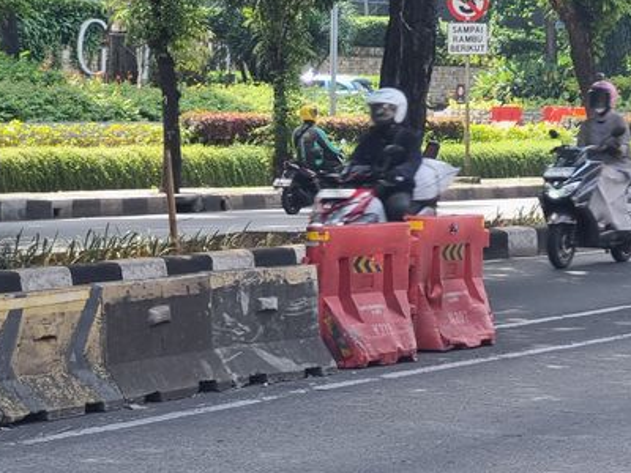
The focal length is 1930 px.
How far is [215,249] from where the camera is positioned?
1347cm

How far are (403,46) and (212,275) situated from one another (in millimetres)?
9780

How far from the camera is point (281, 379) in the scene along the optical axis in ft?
38.6

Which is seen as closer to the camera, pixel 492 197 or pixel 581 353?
pixel 581 353

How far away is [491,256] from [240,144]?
14.1 meters

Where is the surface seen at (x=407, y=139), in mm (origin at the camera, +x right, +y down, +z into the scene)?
(695, -732, 14552)

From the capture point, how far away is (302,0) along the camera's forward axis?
31.9 meters

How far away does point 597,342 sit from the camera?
1355 centimetres

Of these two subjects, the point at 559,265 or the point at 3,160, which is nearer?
the point at 559,265

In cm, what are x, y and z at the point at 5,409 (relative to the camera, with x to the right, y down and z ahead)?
(-159, 89, 1003)

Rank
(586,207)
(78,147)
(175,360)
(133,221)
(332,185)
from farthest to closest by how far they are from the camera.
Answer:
(78,147) → (133,221) → (586,207) → (332,185) → (175,360)

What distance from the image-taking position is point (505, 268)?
19.5 metres

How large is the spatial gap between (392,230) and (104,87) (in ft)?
101

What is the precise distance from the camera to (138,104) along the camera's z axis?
42.1m

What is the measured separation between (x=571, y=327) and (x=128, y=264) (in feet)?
14.7

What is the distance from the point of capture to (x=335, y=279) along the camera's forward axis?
12538 millimetres

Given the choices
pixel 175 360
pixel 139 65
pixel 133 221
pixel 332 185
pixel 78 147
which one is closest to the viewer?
pixel 175 360

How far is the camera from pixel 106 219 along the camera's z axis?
2673cm

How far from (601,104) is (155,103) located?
24801mm

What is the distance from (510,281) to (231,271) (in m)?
6.73

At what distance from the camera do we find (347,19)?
74.1 metres

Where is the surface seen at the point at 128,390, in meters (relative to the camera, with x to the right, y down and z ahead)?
(-1.03, 0.85, 10.77)

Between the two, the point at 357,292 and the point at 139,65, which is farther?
the point at 139,65
